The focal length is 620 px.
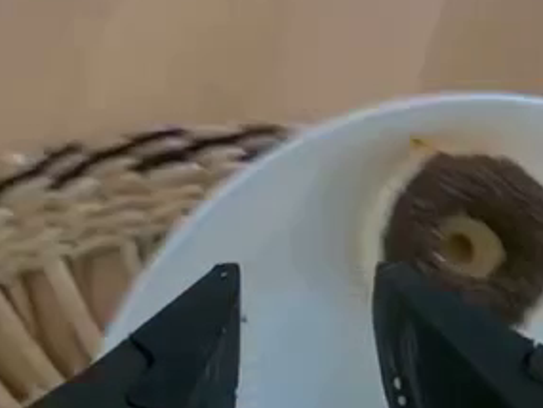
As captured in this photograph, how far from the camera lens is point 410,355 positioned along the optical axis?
0.087 metres

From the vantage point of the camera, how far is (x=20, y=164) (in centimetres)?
16.9

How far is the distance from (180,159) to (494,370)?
0.396ft

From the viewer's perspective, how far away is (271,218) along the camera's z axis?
0.159 metres

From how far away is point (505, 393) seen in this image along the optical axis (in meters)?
0.064

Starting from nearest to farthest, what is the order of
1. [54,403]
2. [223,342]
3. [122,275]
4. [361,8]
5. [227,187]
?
[54,403] < [223,342] < [227,187] < [122,275] < [361,8]

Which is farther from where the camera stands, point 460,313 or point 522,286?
point 522,286

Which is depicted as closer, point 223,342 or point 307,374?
point 223,342

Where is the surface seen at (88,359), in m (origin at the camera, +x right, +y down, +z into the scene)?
(-0.050, 0.042, 0.167)

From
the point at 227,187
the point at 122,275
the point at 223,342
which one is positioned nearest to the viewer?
the point at 223,342

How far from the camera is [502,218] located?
15.6cm

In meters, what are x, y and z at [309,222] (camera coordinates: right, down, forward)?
(0.010, 0.005, 0.164)

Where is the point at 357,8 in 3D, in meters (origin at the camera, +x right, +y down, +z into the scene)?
(0.026, -0.060, 0.190)

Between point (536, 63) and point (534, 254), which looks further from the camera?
point (536, 63)

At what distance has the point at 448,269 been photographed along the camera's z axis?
0.503 feet

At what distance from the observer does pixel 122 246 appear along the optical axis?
0.170 m

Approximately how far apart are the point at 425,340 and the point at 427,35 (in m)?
0.132

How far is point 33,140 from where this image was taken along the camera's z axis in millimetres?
175

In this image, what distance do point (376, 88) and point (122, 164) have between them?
0.079 m

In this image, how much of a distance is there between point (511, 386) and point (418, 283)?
1.23 inches

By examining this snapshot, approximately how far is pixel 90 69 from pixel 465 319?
0.449ft

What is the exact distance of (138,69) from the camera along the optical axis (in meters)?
0.181

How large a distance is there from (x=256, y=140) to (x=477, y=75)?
0.235 ft
